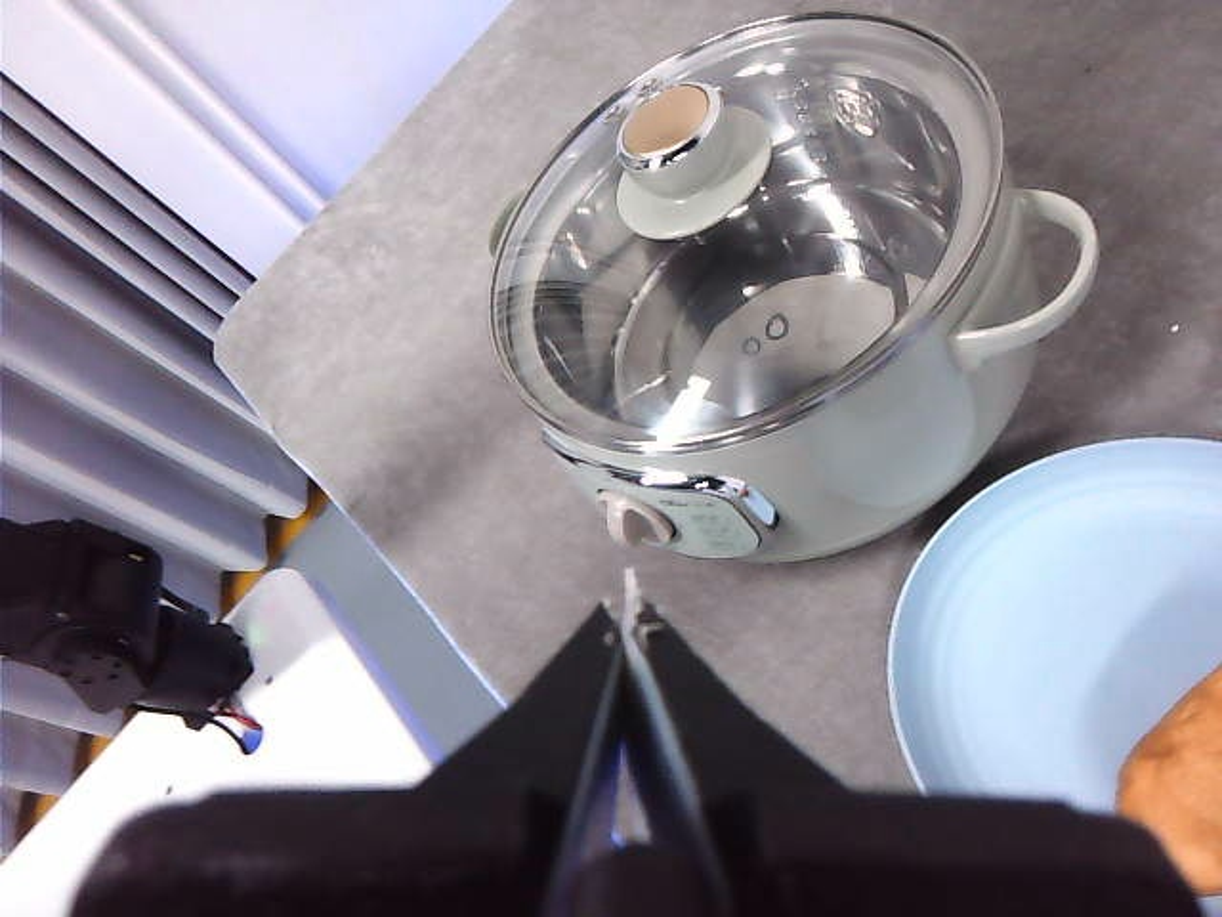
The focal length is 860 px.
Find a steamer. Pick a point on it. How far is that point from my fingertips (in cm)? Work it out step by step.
Where the fingertips would meet: pixel (625, 622), depth ~ 13.4 cm
Steamer: pixel (898, 440), depth ~ 35.0 cm
Ahead = object depth - fingertip depth = 35.0 - 13.4 = 21.6 cm
Right of the fingertips ~ 11.1 cm
Down from the fingertips ~ -3.2 cm
Distance = sqrt(ahead**2 + right**2 + down**2) = sqrt(21.6**2 + 11.1**2 + (-3.2)**2) = 24.5 cm
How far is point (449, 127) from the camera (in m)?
0.800
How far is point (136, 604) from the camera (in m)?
0.458
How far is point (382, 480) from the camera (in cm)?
60.9
